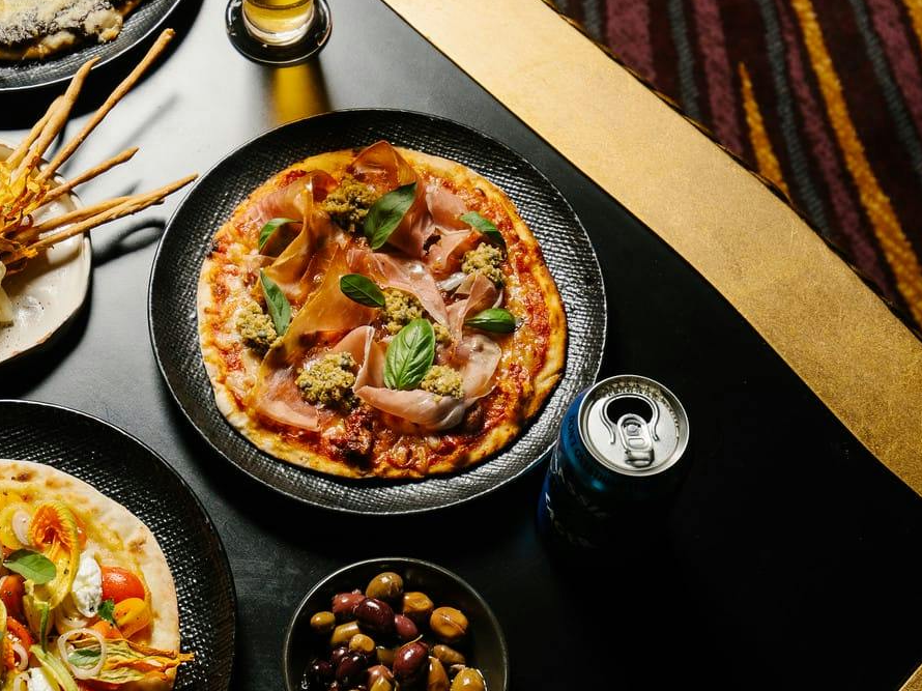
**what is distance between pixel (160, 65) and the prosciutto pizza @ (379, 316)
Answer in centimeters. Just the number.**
22.5

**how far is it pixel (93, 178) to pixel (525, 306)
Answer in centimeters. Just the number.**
26.1

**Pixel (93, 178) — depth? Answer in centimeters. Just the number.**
109.9

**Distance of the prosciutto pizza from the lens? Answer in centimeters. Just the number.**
101.8

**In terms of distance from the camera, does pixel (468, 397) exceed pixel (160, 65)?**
Nope.

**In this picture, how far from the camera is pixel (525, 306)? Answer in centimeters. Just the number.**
102.3

